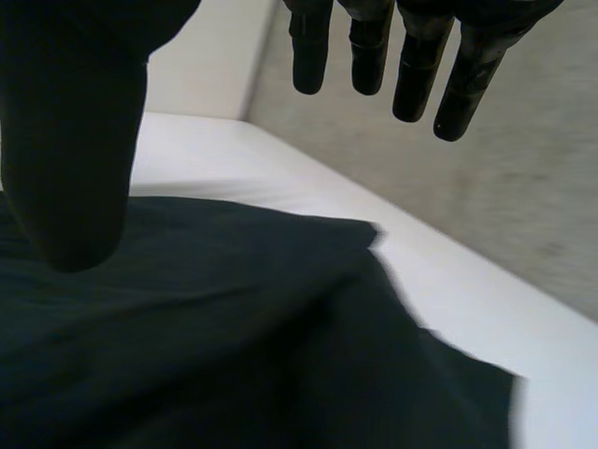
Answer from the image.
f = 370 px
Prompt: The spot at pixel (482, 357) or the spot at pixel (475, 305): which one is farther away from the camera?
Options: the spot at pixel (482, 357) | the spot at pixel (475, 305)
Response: the spot at pixel (475, 305)

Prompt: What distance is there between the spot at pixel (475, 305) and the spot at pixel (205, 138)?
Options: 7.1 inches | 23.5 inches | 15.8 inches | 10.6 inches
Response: 23.5 inches

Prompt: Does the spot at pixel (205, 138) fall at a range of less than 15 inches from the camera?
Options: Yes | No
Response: No

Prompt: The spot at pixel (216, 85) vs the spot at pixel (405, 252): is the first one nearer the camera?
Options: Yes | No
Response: No

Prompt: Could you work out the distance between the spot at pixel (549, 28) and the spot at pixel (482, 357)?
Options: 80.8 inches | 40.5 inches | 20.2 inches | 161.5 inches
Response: 20.2 inches

